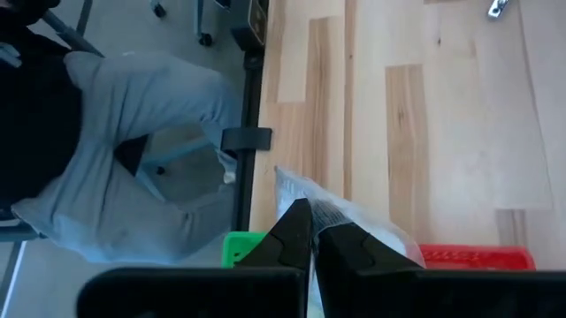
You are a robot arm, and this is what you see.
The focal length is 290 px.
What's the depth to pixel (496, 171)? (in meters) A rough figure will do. 0.26 m.
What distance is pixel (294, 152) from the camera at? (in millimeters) 314 mm.
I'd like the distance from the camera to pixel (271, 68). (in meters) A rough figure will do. 0.35 m.
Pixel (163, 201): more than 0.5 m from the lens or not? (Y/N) Y.
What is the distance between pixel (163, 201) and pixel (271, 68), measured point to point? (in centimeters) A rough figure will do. 49 cm.
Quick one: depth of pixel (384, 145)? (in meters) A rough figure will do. 0.29 m.
